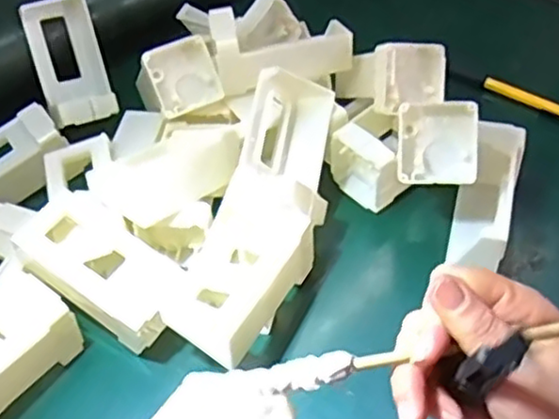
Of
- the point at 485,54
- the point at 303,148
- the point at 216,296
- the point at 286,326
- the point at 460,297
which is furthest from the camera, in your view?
the point at 485,54

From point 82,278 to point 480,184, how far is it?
0.298 m

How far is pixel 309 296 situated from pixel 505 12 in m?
0.376

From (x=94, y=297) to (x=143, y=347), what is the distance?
59mm

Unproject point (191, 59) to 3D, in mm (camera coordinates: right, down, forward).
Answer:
(-70, -119, 538)

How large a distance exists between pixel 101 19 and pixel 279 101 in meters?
0.207

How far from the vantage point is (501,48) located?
0.669m

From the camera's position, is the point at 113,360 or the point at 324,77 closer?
the point at 113,360

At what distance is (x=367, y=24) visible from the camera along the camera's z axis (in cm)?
74.1

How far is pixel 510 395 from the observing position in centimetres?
29.8

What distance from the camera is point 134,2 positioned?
0.630 m

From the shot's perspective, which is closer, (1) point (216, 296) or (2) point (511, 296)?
(2) point (511, 296)

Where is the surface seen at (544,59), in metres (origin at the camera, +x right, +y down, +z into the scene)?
(0.253, -0.143, 0.653)

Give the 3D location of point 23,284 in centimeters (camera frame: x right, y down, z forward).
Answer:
(-16.8, 4.9, 44.6)

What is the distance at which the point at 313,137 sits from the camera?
0.521 meters

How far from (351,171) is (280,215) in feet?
0.349

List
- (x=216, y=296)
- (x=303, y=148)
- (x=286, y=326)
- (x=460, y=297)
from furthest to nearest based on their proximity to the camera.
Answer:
(x=303, y=148) > (x=286, y=326) > (x=216, y=296) > (x=460, y=297)

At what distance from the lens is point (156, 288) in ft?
1.433

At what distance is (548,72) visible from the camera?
25.81 inches

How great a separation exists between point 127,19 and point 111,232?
263 millimetres

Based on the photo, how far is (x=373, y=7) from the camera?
0.714 metres

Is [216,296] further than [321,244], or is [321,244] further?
[321,244]

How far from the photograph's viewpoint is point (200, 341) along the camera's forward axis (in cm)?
42.4
